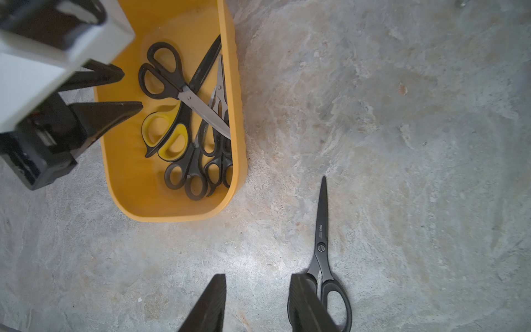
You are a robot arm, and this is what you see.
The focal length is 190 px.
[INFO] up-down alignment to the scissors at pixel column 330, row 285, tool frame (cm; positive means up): -11.2
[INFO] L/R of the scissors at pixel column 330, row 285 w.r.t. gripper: right
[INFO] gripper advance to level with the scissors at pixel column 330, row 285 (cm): 7.6
